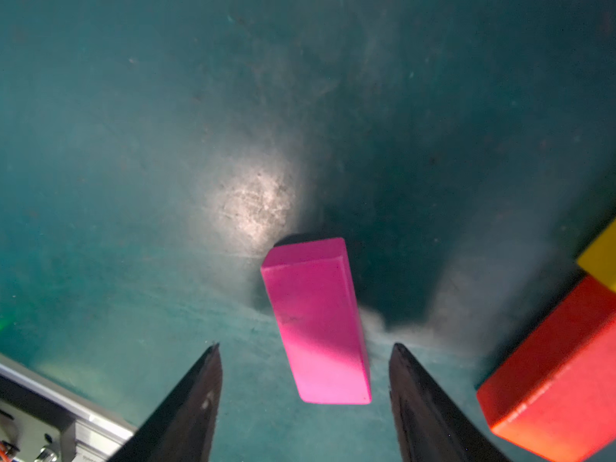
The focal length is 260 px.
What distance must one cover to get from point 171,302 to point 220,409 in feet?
0.22

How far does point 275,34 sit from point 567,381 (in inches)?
5.32

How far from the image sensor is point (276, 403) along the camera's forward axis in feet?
0.44

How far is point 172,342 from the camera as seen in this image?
132 millimetres

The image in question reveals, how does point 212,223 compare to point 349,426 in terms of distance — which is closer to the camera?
point 212,223

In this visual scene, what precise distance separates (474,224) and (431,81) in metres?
0.04

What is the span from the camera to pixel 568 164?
7.6 cm

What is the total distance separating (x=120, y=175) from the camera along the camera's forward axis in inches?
4.02

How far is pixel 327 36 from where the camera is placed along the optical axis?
7.4 cm

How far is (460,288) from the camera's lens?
96 millimetres

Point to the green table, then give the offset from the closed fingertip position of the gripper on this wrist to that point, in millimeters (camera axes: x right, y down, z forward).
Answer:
(89, 159), offset (-87, -75, 5)

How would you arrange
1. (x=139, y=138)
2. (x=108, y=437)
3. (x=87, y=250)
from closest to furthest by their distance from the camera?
(x=139, y=138), (x=87, y=250), (x=108, y=437)

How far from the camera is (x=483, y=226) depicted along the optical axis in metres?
0.09

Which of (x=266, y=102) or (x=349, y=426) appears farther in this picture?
(x=349, y=426)

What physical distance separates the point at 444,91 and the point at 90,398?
24.5 cm

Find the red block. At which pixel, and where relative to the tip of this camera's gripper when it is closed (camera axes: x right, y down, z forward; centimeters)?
(578, 379), offset (8.7, -0.4, -1.2)

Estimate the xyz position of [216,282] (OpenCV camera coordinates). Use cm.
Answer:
(-4.1, 2.1, 11.3)

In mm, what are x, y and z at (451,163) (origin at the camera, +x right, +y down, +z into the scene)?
(44, -20, 81)

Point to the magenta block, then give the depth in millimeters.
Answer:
(315, 320), 92 millimeters

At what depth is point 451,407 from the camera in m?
0.07
